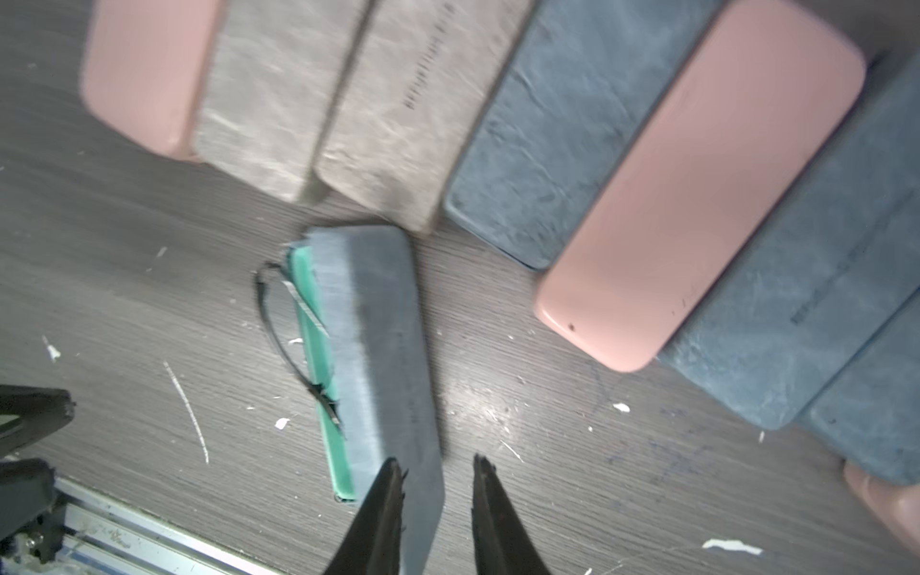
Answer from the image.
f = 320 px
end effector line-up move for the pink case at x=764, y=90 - 13.5 cm right and 9.7 cm up
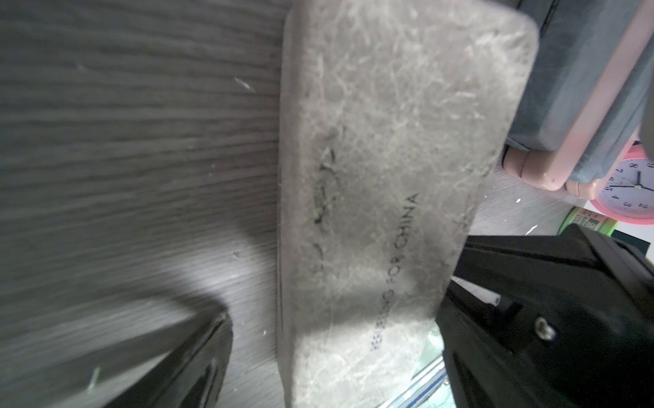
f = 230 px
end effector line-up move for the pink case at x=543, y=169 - 14.8 cm right and 3.2 cm up
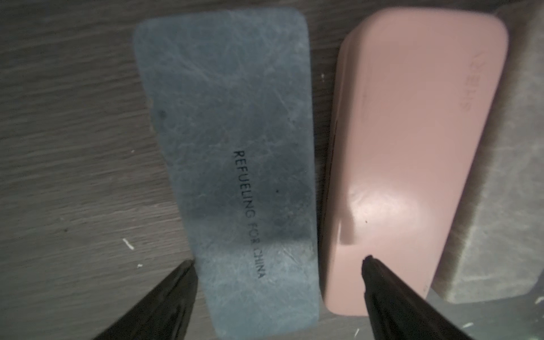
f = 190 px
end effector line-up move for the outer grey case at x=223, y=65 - 2.0 cm left and 8.7 cm up
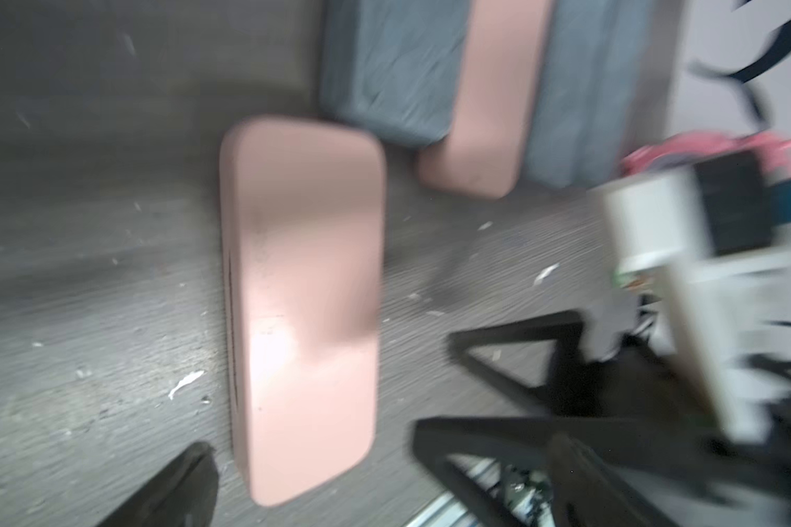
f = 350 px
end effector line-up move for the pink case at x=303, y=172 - 2.8 cm left and 5.6 cm up
